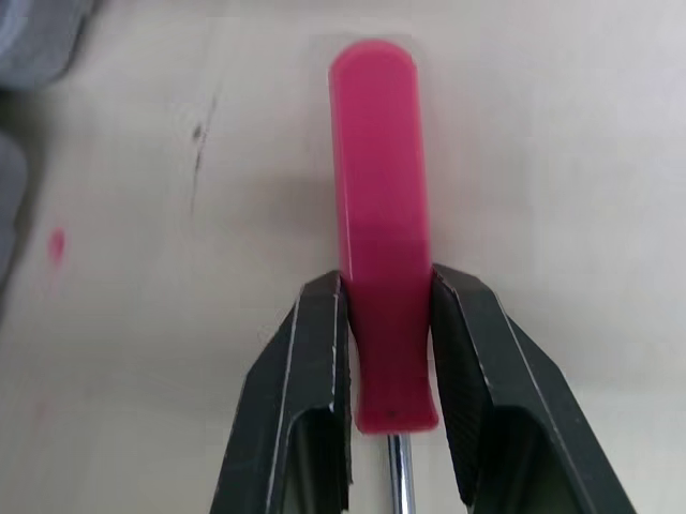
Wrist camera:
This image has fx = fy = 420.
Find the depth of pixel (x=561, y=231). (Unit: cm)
10.1 centimeters
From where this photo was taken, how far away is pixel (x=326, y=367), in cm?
6.3 centimeters
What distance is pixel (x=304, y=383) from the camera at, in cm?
6.2 centimeters
